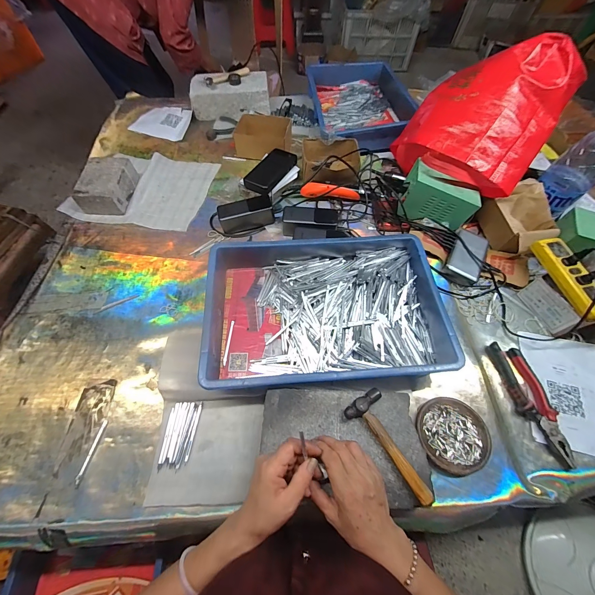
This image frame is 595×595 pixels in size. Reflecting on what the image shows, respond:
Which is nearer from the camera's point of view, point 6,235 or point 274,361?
point 274,361

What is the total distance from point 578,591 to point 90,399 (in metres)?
1.255

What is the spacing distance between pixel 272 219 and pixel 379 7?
2000 millimetres

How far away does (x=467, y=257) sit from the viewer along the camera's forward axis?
0.615 m

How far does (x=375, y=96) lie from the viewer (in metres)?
0.946

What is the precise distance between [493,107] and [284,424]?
0.751 meters

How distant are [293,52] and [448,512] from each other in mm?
2832

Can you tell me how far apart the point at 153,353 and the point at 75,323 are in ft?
0.584

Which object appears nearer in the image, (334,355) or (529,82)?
(334,355)

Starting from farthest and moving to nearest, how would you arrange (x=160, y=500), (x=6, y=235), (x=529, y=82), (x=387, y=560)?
(x=6, y=235)
(x=529, y=82)
(x=160, y=500)
(x=387, y=560)

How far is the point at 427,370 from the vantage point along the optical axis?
0.444m

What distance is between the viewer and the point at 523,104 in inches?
22.85

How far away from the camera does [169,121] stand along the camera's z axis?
88.4 centimetres

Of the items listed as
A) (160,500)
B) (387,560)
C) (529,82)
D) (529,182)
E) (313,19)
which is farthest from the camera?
(313,19)

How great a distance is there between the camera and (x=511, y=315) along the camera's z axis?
0.589 meters

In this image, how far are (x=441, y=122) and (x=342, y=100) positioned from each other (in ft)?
1.501

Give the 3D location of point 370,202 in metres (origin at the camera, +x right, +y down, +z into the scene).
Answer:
(0.185, -0.241, 0.704)

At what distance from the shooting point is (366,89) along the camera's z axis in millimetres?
973

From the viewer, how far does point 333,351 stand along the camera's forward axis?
1.667 ft

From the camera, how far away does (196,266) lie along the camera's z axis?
0.629 meters

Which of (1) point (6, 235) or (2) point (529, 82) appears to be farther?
(1) point (6, 235)

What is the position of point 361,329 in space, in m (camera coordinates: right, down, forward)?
(0.119, 0.059, 0.516)

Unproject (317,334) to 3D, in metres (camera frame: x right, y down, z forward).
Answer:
(0.038, 0.070, 0.520)
